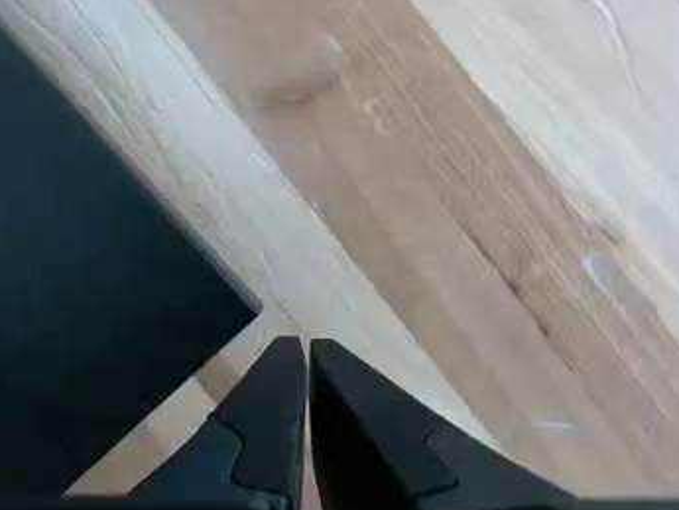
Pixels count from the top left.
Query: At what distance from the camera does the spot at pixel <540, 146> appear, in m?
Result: 0.141m
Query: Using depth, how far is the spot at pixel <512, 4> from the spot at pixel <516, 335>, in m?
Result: 0.070m
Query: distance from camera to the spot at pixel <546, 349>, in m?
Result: 0.142m
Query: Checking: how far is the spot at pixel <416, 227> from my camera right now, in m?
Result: 0.139m
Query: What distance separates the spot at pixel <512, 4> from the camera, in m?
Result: 0.139m
